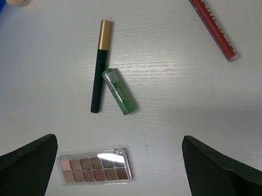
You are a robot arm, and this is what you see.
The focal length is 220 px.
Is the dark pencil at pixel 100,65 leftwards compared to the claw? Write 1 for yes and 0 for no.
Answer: 1
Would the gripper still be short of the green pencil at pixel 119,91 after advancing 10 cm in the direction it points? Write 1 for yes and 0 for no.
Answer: 1
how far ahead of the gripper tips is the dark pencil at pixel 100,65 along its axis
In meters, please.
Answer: 0.166 m
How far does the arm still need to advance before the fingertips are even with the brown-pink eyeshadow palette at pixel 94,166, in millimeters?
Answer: 77 mm
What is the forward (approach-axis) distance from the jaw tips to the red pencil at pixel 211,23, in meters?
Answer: 0.152 m
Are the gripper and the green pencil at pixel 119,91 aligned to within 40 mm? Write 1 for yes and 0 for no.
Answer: 0
